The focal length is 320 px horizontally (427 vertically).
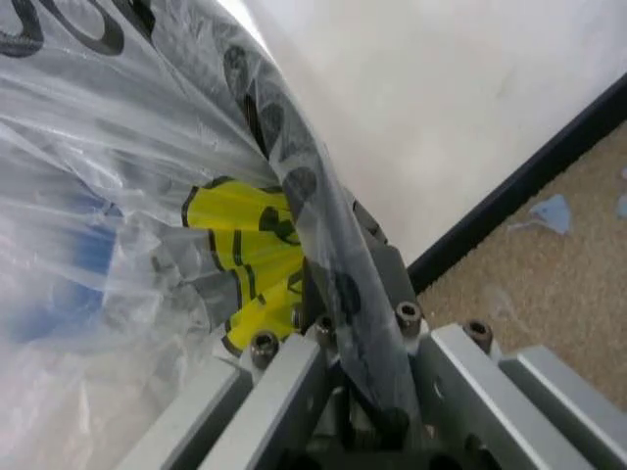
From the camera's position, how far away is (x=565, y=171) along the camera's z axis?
17.89 inches

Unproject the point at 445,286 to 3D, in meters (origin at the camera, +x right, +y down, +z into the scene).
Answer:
(0.212, 0.058, 0.497)

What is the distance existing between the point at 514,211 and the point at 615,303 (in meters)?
0.150

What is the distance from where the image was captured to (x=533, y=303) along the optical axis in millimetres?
409

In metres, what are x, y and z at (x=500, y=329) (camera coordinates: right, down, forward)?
(0.253, 0.092, 0.420)

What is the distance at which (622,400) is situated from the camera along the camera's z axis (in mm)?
320

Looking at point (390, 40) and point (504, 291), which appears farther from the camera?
point (504, 291)

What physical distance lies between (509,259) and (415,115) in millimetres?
218

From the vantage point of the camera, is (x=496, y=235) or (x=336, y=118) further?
(x=496, y=235)

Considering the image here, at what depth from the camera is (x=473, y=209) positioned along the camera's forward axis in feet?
1.542

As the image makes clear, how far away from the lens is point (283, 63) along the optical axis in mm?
341

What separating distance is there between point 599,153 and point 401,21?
1.095ft

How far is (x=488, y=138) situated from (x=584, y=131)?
14.4cm

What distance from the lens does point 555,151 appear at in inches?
17.42

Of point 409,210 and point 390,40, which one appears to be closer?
point 390,40

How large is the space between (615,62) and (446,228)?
0.259 metres

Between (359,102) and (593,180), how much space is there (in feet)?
1.113

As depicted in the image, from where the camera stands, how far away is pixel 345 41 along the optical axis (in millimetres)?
339

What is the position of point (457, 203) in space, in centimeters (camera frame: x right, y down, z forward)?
(21.3, -3.7, 46.0)

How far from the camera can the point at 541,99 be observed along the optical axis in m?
0.412

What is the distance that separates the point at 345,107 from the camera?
1.219ft
